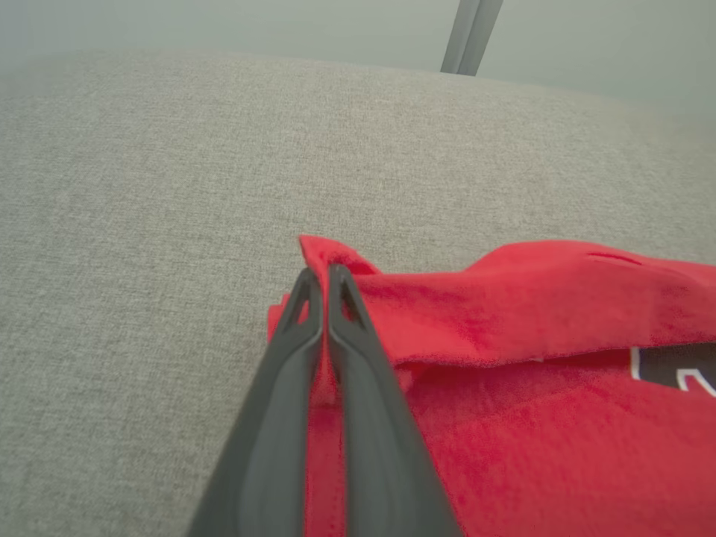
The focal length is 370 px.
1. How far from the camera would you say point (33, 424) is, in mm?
110 millimeters.
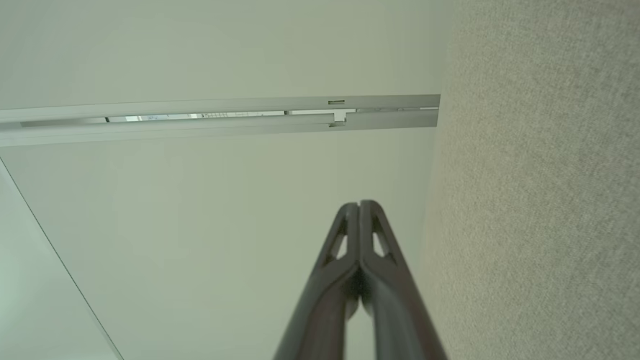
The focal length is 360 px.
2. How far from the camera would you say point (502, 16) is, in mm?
252 millimeters.
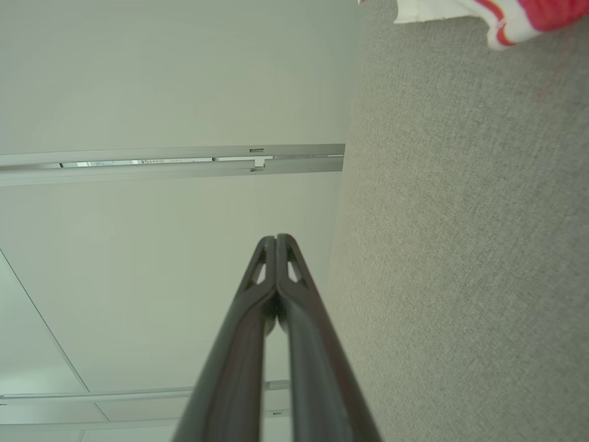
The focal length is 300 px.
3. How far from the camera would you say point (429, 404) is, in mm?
238 millimeters.
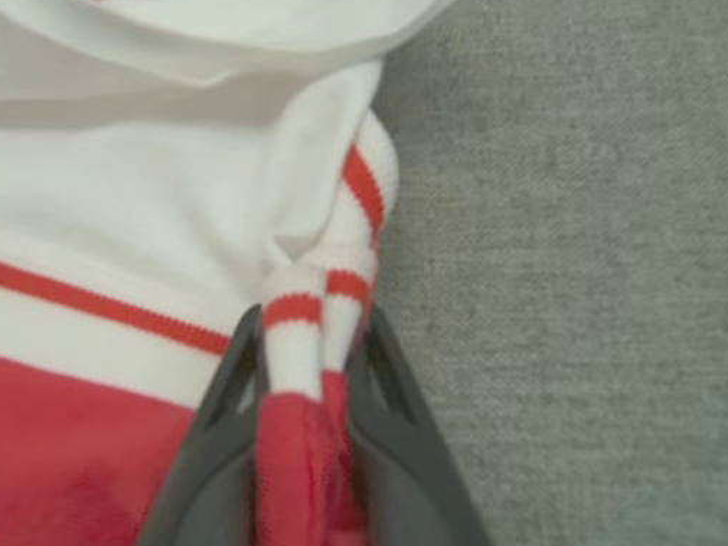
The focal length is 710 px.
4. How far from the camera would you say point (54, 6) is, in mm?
111 millimeters.
